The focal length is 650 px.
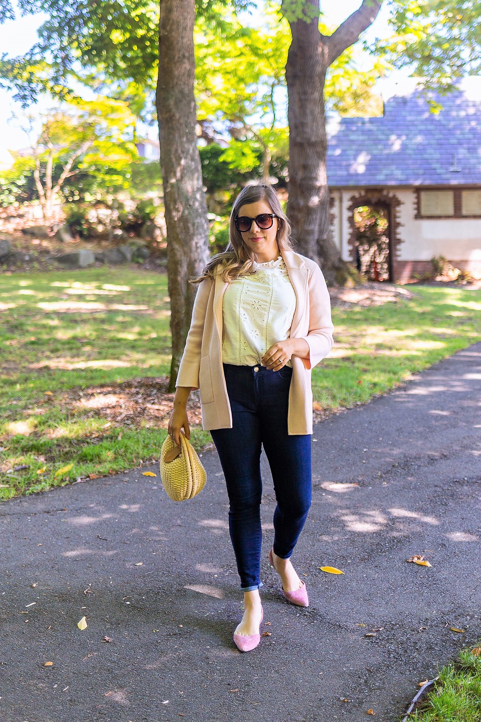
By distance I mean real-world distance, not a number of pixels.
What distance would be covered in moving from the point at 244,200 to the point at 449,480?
3.17m

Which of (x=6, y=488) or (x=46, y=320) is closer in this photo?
(x=6, y=488)

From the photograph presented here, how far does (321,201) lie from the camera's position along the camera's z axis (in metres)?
14.1

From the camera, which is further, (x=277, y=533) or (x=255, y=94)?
(x=255, y=94)

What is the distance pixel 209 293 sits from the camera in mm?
3074

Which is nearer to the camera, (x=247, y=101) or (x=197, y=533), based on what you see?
(x=197, y=533)

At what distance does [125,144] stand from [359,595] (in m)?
21.7

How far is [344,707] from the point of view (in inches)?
102

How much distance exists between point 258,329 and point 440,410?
4.81m

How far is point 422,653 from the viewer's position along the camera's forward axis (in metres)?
2.92

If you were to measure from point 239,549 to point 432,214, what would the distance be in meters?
22.0

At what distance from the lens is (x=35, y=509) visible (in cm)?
471

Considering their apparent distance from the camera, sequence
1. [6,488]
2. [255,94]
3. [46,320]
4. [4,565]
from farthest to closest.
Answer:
[255,94], [46,320], [6,488], [4,565]

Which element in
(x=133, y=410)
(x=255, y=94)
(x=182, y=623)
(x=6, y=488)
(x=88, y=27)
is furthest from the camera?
(x=255, y=94)

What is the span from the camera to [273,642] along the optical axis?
3.06 meters

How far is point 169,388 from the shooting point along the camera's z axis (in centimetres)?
761

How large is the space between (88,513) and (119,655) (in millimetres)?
1749

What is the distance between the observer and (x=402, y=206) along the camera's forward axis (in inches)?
904

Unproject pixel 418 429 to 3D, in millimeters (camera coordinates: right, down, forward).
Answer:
(1792, 692, 6535)

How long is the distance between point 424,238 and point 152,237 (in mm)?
9635

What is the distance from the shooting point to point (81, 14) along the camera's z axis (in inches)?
358

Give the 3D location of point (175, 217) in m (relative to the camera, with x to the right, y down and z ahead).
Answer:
(-0.71, -1.57, 7.10)

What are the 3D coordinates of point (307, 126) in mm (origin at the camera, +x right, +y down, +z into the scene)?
(1401, -4926, 13633)
